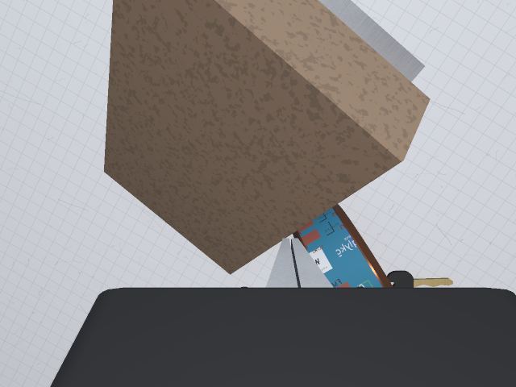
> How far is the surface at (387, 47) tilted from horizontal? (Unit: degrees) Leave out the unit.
0
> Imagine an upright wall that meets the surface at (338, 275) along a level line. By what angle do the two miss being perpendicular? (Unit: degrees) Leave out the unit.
20
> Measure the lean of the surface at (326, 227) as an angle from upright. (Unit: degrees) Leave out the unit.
31
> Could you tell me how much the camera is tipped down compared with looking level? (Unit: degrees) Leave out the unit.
80
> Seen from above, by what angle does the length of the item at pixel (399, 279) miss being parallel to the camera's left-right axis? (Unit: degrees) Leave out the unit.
3
